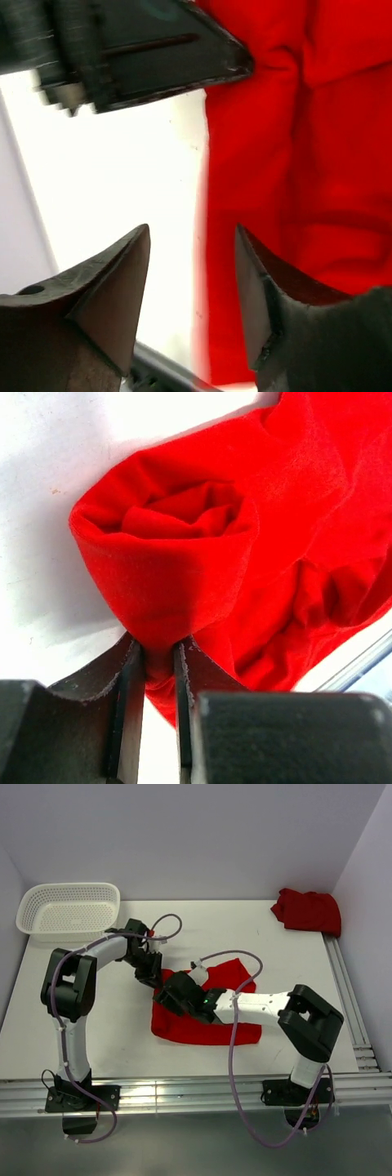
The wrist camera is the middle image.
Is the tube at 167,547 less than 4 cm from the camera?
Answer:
No.
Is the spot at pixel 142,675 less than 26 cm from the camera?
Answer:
Yes.
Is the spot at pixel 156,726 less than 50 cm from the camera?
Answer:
Yes.
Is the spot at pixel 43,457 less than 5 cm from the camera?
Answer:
No.
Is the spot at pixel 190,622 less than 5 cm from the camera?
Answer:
No.
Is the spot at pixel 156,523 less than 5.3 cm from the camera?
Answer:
No.
